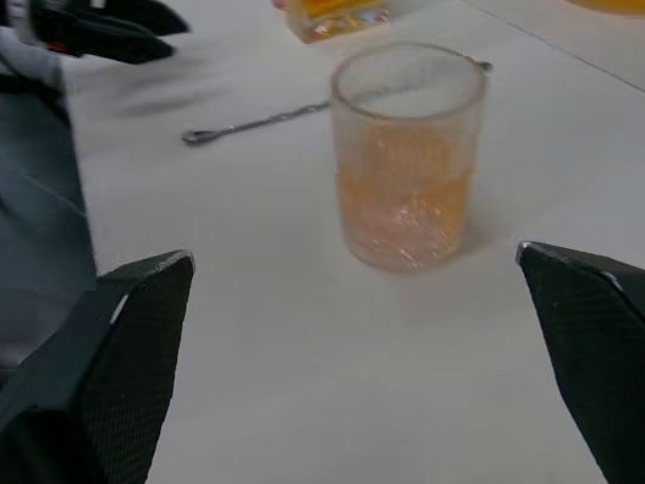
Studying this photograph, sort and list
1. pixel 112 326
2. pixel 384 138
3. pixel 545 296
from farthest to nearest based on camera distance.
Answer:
1. pixel 384 138
2. pixel 545 296
3. pixel 112 326

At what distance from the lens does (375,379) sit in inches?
8.27

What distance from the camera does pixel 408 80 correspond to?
23.4cm

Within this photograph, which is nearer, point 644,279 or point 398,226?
point 644,279

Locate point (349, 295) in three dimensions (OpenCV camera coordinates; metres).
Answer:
(0.014, 0.026, 0.242)

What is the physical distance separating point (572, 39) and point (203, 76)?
0.314 metres

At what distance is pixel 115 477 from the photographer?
64 mm

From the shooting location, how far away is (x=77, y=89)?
39.9cm

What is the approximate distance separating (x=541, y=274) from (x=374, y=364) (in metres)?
0.129

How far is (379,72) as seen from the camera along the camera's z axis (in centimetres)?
23.0

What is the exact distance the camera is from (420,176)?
20.3 centimetres

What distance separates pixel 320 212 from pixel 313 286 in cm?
5.4

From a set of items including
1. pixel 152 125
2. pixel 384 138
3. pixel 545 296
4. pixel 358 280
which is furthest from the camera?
pixel 152 125

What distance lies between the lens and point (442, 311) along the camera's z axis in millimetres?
232

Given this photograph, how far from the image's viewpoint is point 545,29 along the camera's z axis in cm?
42.0

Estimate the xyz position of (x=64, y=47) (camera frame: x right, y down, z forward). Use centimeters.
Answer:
(-20.0, -15.1, 36.2)

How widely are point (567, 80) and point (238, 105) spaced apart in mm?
248

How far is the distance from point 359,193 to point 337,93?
0.153 ft

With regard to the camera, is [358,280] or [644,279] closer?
[644,279]

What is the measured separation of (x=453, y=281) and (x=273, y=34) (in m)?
0.322

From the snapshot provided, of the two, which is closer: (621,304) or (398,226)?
(621,304)

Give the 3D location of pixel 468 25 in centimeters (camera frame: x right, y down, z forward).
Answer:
(13.4, -19.8, 43.7)

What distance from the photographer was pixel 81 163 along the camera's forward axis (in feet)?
1.076
